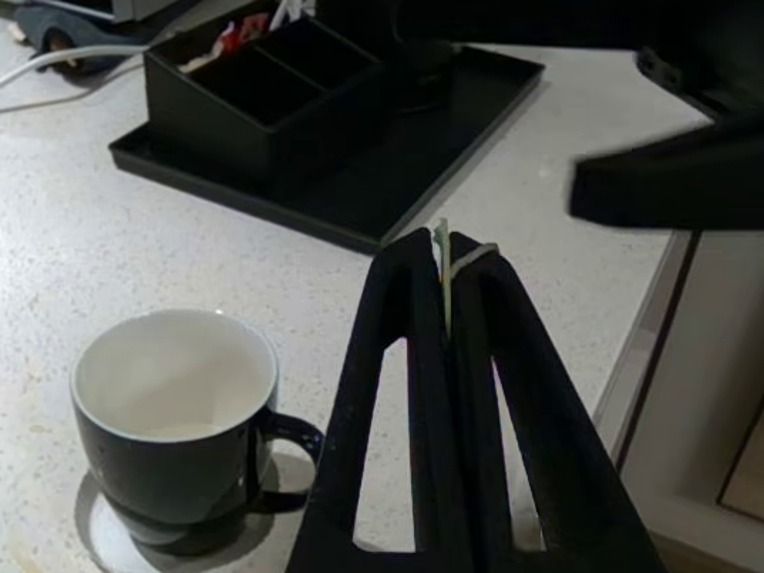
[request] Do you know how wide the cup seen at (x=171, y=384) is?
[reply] Looks like 9.2 cm.
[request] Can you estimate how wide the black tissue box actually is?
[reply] 17.0 cm wide.
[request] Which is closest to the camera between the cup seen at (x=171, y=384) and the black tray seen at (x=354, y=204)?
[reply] Looks like the cup.
